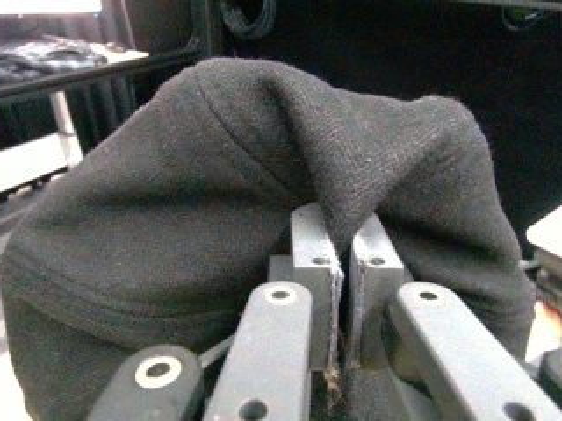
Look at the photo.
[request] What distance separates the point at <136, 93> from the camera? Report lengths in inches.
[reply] 80.8
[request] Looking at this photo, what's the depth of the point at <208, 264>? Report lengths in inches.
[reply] 4.5
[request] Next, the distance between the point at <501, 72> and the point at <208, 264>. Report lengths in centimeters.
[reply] 127.2
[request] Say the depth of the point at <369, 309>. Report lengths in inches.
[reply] 3.2
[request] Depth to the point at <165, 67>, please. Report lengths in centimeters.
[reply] 130.7
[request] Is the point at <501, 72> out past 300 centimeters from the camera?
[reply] No.
